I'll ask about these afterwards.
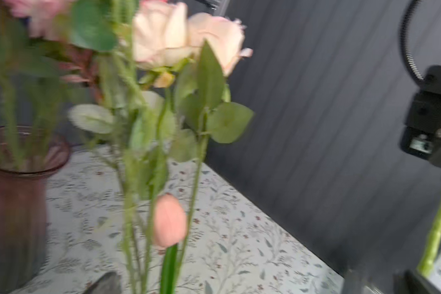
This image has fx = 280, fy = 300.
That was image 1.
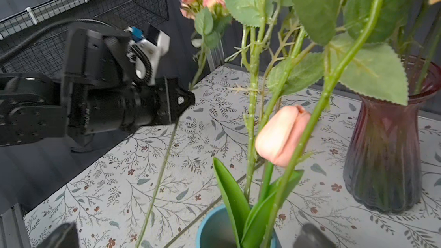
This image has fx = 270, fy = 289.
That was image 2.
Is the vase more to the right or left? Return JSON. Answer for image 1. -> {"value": "left"}
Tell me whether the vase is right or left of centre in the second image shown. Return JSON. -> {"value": "right"}
